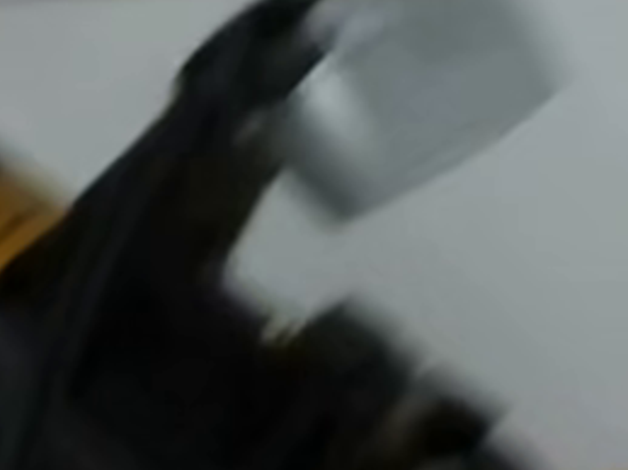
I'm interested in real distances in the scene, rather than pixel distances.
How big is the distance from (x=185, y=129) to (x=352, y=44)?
3.1 cm

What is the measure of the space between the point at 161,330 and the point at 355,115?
0.05m

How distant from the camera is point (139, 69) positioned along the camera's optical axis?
617 millimetres

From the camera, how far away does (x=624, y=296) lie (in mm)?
543

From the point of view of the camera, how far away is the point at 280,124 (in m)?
0.24

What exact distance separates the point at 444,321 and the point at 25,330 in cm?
30.4

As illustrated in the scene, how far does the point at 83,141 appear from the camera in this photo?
576 mm

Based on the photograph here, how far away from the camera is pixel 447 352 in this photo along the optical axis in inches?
20.12

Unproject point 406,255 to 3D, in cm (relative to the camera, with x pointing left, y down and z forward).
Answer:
(-3.4, 0.8, 54.8)

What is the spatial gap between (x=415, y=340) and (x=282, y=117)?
0.28m

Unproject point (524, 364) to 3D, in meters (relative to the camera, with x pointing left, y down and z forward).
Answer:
(-0.073, 0.045, 0.511)

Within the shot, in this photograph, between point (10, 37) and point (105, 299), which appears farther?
point (10, 37)

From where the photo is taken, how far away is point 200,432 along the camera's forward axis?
0.23m

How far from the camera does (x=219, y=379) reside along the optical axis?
0.24m

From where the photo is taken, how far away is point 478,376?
504mm

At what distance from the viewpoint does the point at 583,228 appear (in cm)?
57.0

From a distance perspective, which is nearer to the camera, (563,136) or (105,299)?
(105,299)

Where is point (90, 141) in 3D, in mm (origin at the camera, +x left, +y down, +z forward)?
(88, -37, 576)

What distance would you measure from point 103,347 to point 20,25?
41.9 cm
